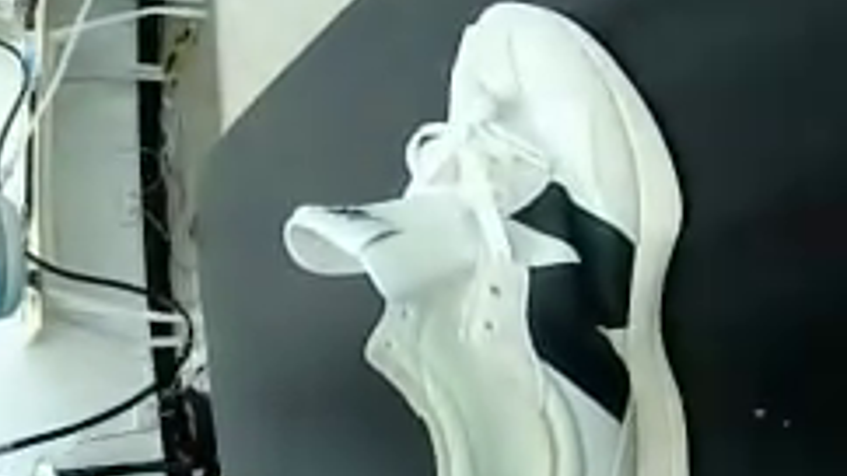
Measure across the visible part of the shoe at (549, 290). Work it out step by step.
True span ≈ 14.9 cm
Endpoints: (372, 363), (674, 240)
Span in pixels = √((674 − 372)² + (363 − 240)²) = 326 px
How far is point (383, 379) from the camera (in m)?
0.547
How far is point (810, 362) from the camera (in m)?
0.270
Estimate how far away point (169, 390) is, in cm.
329.2
